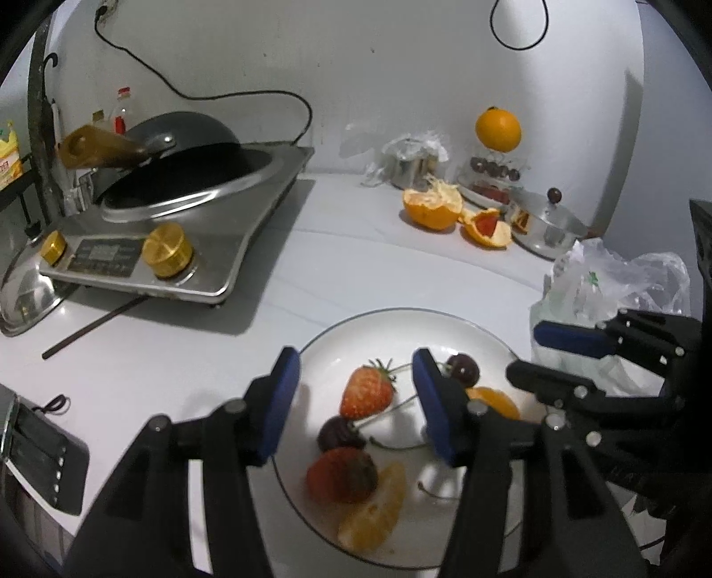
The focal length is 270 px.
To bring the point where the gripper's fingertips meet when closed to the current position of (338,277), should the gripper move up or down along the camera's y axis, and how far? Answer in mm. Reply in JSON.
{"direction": "up", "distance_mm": 45}

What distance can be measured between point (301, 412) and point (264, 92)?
575mm

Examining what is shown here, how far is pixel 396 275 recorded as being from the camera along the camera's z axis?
11.83 inches

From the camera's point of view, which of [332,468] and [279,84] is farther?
[279,84]

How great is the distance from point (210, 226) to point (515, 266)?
38.0 cm

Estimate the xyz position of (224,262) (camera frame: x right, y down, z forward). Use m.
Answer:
(-0.093, -0.018, 0.181)

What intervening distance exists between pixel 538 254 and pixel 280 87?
23.30 inches

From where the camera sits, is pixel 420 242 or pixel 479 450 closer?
pixel 479 450

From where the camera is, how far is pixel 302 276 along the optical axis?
0.29 metres

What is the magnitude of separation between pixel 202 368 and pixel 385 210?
0.36 metres

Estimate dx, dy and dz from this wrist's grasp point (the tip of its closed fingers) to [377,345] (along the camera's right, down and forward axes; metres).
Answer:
(0.018, 0.009, 0.071)

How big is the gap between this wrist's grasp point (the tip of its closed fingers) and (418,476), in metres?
0.09

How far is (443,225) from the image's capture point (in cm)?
37.4

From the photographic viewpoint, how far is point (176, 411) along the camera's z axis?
0.511 feet

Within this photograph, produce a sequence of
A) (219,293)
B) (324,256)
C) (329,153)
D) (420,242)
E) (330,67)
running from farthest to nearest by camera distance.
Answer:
(329,153) → (330,67) → (420,242) → (324,256) → (219,293)

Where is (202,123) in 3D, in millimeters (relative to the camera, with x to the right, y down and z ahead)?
(-240, -260, 326)

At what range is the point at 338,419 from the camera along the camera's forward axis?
0.465ft

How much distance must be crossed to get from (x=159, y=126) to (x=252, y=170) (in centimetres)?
18.7

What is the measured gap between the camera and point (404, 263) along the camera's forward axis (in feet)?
1.05

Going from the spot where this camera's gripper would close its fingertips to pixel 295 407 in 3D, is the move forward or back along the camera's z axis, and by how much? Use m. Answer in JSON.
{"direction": "forward", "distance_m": 0.025}

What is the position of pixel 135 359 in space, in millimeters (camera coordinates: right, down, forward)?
(-196, 65, 180)

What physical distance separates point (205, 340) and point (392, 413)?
165mm

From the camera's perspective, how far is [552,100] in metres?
0.44

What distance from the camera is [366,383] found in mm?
154

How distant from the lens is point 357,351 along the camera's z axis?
19.6 centimetres

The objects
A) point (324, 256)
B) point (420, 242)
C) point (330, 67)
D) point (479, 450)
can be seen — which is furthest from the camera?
point (330, 67)

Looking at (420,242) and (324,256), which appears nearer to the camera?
(324,256)
